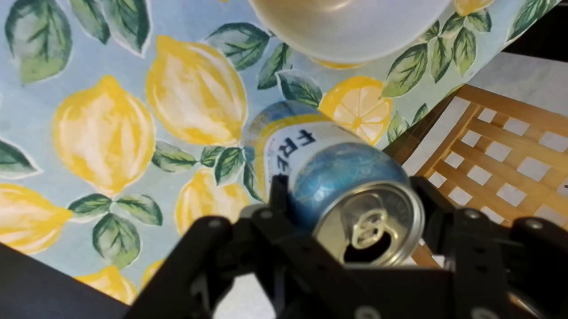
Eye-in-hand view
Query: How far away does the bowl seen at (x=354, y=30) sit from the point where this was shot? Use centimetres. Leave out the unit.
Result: 21.5
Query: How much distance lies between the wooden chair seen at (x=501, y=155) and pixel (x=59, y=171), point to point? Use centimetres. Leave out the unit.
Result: 66.6
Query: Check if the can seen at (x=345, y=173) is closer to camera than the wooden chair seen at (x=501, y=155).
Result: yes
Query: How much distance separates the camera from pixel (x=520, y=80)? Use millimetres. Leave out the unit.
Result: 1253
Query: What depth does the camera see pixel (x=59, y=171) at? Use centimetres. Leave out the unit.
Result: 24.0
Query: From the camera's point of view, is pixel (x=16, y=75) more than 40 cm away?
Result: no
